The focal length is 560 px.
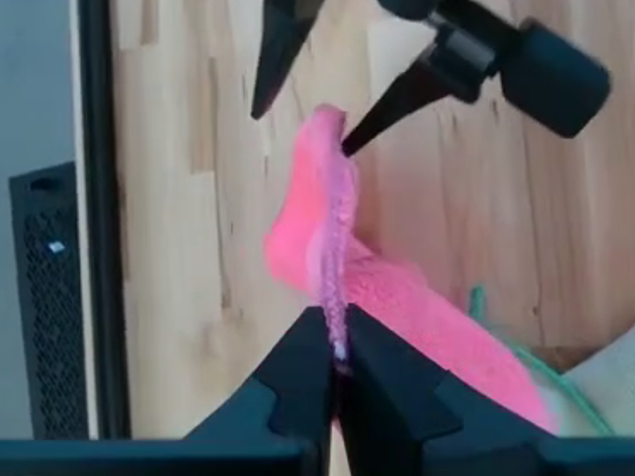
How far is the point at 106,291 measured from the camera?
17.93 inches

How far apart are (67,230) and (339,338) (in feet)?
2.624

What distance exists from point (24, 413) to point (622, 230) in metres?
1.670

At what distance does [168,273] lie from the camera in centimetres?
45.3

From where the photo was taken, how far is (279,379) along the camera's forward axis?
0.239 ft

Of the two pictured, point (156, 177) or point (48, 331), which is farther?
point (48, 331)

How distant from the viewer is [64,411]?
818 millimetres

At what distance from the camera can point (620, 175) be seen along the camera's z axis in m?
0.353

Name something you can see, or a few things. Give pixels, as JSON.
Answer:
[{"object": "pink towel", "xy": [382, 290]}]

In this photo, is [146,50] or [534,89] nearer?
[534,89]

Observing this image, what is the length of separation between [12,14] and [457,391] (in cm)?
189.7

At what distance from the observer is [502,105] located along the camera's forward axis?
37.4 centimetres

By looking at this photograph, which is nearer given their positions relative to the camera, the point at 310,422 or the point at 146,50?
the point at 310,422

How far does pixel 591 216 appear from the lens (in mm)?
357

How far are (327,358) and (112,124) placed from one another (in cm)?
44.2

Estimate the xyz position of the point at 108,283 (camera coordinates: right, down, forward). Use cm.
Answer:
(-17.7, 3.8, 45.7)

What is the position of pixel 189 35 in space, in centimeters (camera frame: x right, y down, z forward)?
(-10.7, -16.8, 44.9)

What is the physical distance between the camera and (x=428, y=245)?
1.272ft
